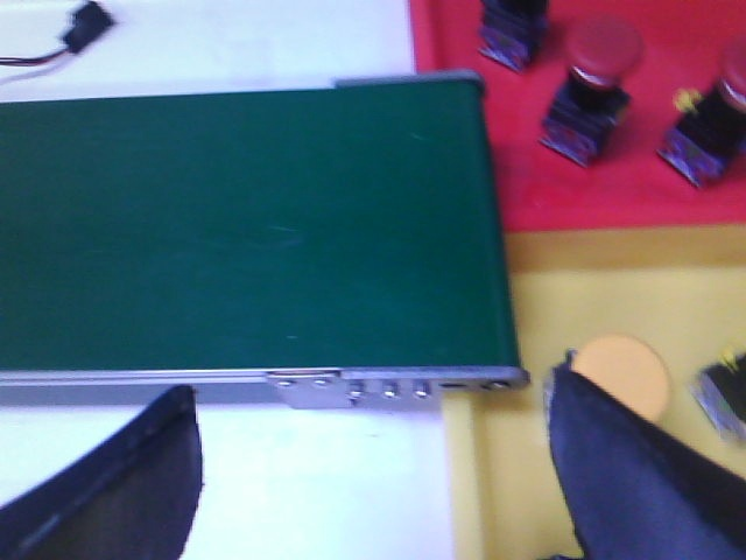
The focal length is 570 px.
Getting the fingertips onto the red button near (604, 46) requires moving 12 centimetres right, 7 centimetres up and 22 centimetres forward.
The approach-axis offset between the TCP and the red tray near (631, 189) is 25 centimetres.
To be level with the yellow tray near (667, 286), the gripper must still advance 20 centimetres.
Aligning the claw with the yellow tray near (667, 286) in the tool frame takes 16 centimetres right and 5 centimetres down.
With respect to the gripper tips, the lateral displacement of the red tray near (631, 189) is 15 centimetres right.
